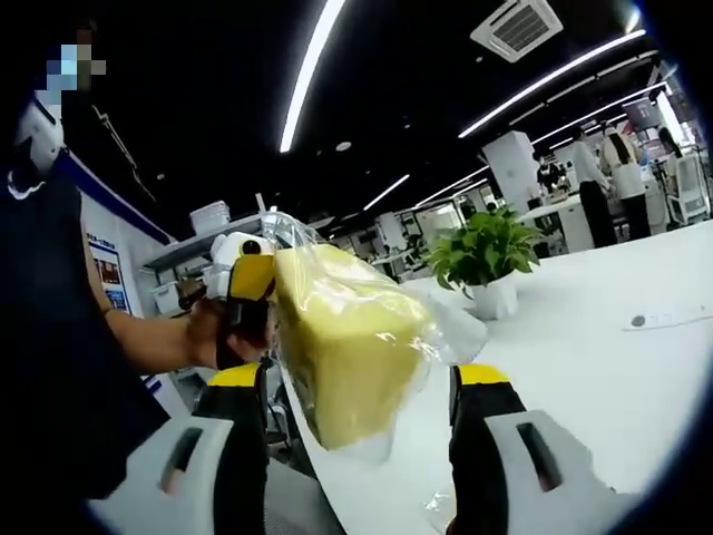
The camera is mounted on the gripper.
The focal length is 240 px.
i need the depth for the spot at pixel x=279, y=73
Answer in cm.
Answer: About 154.8cm.
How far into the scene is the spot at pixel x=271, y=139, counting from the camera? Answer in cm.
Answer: About 259.6cm.
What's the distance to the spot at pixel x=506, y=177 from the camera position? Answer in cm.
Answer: About 443.2cm.
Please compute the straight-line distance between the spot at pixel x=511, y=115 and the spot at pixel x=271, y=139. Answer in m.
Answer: About 4.693m.
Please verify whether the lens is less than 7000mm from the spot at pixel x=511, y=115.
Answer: Yes.
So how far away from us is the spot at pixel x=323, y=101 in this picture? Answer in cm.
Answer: About 226.0cm.
